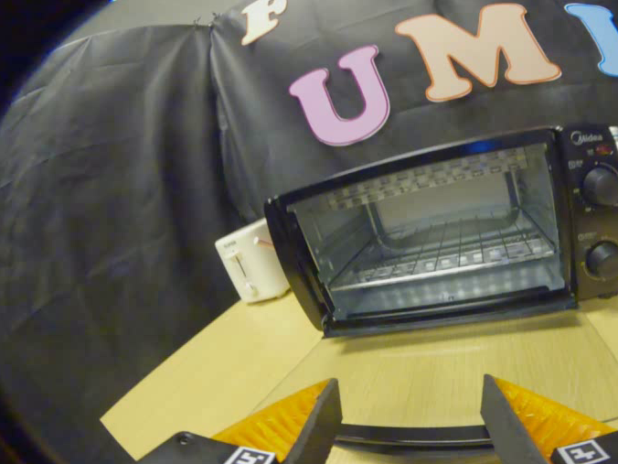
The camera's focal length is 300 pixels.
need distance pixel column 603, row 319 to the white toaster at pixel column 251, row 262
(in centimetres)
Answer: 59.4 centimetres.
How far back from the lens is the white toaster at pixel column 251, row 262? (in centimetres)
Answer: 61.2 centimetres.
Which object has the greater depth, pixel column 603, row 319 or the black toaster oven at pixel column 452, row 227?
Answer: The black toaster oven at pixel column 452, row 227.
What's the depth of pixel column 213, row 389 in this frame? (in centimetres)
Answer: 36.4 centimetres.
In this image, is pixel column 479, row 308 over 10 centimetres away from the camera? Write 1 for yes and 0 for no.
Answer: 1
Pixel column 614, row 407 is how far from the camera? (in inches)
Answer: 3.3 inches.
